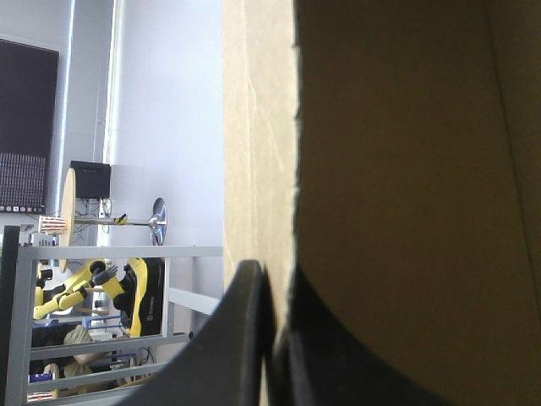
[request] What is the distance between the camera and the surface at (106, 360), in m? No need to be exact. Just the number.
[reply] 2.63
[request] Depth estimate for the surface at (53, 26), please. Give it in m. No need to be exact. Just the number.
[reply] 3.76
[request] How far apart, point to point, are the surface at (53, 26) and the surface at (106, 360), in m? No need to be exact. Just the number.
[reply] 2.89
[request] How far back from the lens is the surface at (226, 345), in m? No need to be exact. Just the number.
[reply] 0.08
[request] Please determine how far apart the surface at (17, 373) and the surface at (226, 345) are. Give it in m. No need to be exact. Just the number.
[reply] 1.31
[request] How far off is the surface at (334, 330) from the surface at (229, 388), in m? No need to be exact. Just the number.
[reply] 0.03
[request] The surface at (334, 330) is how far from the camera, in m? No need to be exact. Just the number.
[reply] 0.08
